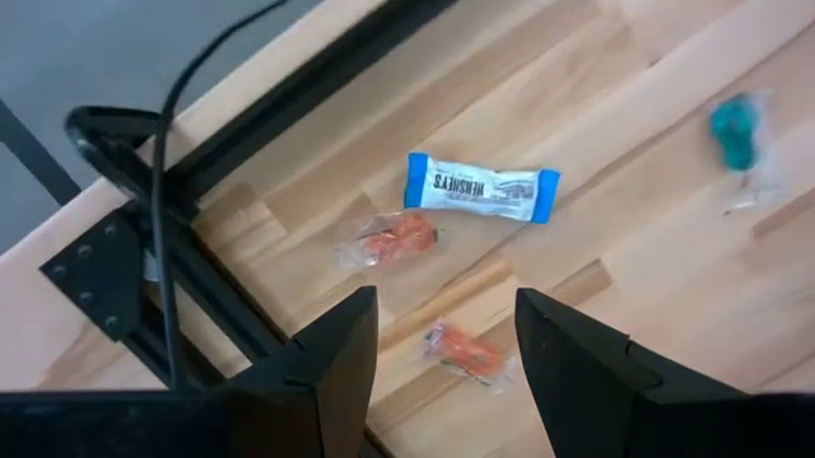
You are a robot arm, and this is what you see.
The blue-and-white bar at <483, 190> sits 14.7 cm from the gripper's fingertips.
